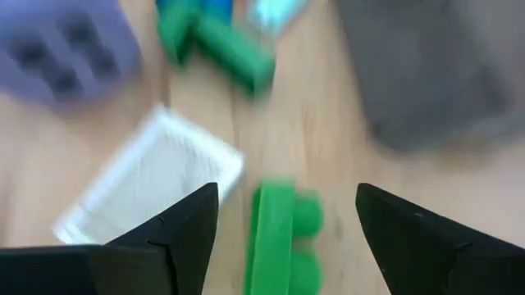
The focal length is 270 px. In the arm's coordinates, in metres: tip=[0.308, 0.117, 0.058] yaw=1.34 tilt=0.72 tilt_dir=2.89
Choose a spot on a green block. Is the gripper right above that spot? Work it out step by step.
Green block: pixel (282, 233)
Spot straight below the gripper: (283, 204)
Offset right in the picture ≈ -0.002 m
Offset up in the picture ≈ -0.015 m
Picture right, in the arm's axes = (cos(yaw), sin(yaw)) = (cos(1.34), sin(1.34)) = (0.229, 0.973)
Picture up, in the arm's axes = (-sin(yaw), cos(yaw)) = (-0.973, 0.229)
Move = offset right · picture right + offset up · picture up = -0.002 · (0.229, 0.973) + (-0.015) · (-0.973, 0.229) = (0.014, -0.005) m
New position = tip + move = (0.308, 0.117) + (0.014, -0.005) = (0.322, 0.112) m
Length of the move = √(0.014² + (-0.005)²) = 0.015 m
Lined up (within 0.02 m)? 0.015 < 0.02, so yes
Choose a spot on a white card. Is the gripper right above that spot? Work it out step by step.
White card: pixel (152, 184)
Spot straight below the gripper: (283, 204)
Offset right in the picture ≈ -0.074 m
Offset up in the picture ≈ 0.011 m
Picture right, in the arm's axes = (cos(yaw), sin(yaw)) = (cos(1.34), sin(1.34)) = (0.229, 0.973)
Picture up, in the arm's axes = (-sin(yaw), cos(yaw)) = (-0.973, 0.229)
Move = offset right · picture right + offset up · picture up = -0.074 · (0.229, 0.973) + 0.011 · (-0.973, 0.229) = (-0.028, -0.069) m
New position = tip + move = (0.308, 0.117) + (-0.028, -0.069) = (0.280, 0.048) m
Length of the move = √((-0.028)² + (-0.069)²) = 0.074 m
Lined up (within 0.02 m)? 0.074 ≥ 0.02, so no
